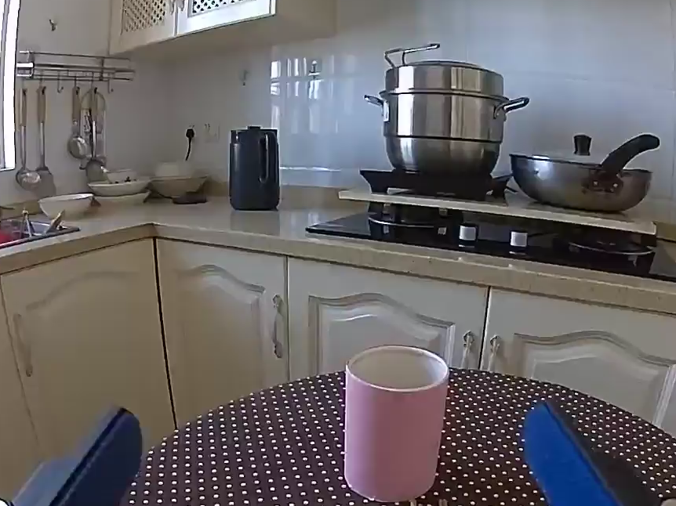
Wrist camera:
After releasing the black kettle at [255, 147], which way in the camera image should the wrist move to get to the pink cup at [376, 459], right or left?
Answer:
Right
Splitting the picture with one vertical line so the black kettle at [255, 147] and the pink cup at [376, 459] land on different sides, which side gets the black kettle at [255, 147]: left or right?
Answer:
Left
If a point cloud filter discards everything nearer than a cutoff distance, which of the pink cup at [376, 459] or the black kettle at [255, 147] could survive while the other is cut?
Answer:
The black kettle
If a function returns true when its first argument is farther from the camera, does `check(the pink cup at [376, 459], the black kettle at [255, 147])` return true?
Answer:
No
